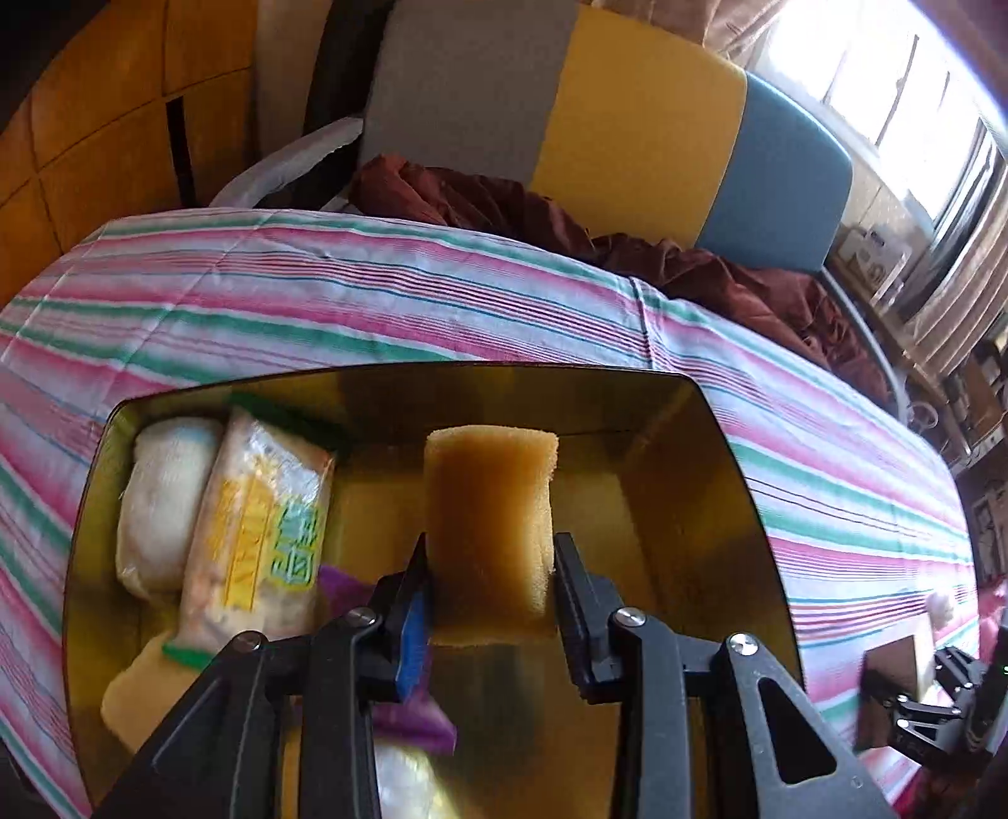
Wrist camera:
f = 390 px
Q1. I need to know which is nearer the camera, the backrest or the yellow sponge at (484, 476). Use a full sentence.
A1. Of the backrest and the yellow sponge at (484, 476), the camera is closer to the yellow sponge.

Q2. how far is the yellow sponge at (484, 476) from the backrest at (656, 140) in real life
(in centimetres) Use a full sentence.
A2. The vector from the backrest at (656, 140) to the yellow sponge at (484, 476) has a length of 80.4 centimeters.

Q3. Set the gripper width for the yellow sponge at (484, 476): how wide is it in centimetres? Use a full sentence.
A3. Edge to edge, the yellow sponge at (484, 476) spans 3.2 centimeters.

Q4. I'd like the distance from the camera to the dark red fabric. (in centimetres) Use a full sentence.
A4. From the lens, the dark red fabric is about 40.4 centimeters away.

